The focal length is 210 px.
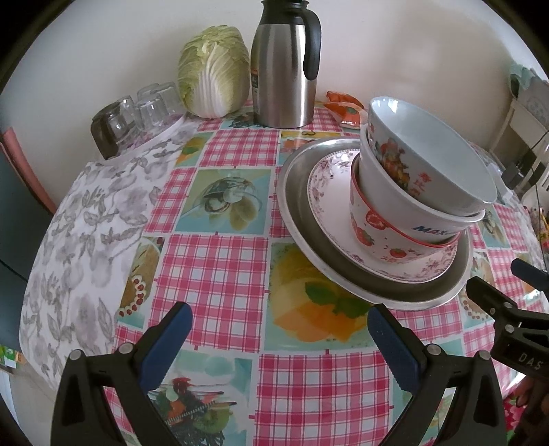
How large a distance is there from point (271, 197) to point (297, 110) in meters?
0.204

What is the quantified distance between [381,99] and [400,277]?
143 millimetres

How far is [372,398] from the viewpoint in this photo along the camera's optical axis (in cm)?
13.8

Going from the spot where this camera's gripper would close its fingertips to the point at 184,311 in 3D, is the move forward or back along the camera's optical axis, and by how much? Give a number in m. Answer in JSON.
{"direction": "back", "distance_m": 0.034}

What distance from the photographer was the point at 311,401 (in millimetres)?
141

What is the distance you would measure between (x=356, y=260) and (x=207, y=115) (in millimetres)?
399

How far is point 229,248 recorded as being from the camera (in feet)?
0.740

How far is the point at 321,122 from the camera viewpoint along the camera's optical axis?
379 mm

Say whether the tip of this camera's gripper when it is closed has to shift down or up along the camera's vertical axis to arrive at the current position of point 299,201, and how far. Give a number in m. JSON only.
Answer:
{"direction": "up", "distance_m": 0.071}

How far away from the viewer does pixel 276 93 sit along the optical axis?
11.96 inches

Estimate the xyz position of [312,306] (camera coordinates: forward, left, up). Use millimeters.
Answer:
(193, -33, -62)

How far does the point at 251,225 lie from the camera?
9.52 inches

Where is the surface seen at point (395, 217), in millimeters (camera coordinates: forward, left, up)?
(117, -73, 15)

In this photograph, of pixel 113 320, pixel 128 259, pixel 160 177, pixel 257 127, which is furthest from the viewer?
pixel 257 127

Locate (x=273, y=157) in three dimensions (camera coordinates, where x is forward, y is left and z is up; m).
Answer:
(0.305, 0.006, 0.129)

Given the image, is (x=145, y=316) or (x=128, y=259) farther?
(x=128, y=259)

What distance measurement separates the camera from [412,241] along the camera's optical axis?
11.9cm

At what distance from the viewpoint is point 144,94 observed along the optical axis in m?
0.350

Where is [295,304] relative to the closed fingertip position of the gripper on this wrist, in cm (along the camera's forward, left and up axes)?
(6.4, -1.7, -2.5)

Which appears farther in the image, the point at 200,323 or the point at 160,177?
the point at 160,177

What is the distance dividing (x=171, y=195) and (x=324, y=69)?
0.472 m

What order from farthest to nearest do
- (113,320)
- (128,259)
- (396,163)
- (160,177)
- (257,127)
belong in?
1. (257,127)
2. (160,177)
3. (128,259)
4. (113,320)
5. (396,163)

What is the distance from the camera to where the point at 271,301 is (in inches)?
7.73

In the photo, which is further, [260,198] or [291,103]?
[291,103]

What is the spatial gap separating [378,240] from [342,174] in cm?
12.0

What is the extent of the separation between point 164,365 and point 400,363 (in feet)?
0.328

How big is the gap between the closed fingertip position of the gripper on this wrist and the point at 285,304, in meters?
0.069
